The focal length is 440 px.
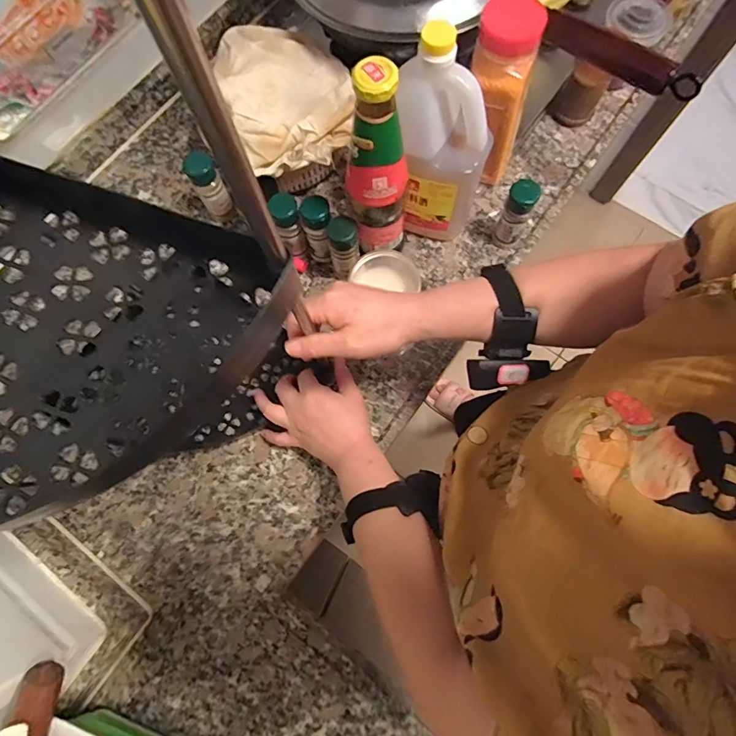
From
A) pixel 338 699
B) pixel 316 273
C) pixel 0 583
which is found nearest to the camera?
pixel 0 583

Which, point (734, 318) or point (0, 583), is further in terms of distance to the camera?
point (0, 583)

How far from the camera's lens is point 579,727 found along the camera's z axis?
0.684 feet

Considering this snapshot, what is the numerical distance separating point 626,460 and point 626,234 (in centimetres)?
170.4

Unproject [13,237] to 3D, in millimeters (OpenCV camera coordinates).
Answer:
(-250, -92, 310)

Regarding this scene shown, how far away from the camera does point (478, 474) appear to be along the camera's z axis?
1.223 ft

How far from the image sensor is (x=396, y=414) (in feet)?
1.820

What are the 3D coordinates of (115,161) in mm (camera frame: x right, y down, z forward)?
(-392, -321, 684)

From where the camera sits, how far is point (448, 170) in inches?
19.39

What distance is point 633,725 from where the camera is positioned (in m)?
0.174

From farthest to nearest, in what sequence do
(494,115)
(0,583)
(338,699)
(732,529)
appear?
(494,115)
(338,699)
(0,583)
(732,529)

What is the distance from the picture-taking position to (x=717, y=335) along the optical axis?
0.211 metres

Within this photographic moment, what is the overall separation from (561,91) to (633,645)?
2.513 feet

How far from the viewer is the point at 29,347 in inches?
11.42

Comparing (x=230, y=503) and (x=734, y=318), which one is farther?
(x=230, y=503)

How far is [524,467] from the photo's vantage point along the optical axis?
0.297 m

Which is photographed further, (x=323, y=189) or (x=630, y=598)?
(x=323, y=189)

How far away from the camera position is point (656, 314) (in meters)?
0.253

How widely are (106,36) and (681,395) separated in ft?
2.042

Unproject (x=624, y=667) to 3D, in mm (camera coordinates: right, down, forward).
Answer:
(115, 134, 197)

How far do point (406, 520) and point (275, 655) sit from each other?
0.243 metres

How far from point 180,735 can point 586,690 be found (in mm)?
476

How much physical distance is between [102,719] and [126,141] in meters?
0.748
